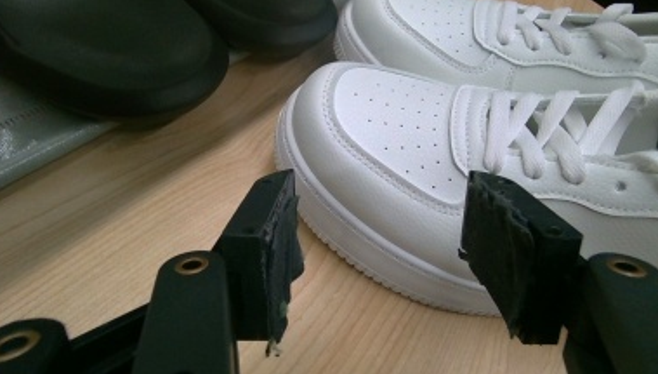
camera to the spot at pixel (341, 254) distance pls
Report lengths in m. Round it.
about 0.18 meters
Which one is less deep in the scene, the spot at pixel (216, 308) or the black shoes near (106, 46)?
the spot at pixel (216, 308)
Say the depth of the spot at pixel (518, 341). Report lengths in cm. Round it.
about 19 centimeters
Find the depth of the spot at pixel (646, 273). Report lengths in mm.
about 65 millimeters
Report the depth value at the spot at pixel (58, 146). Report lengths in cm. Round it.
about 18 centimeters
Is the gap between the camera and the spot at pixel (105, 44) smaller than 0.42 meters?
yes
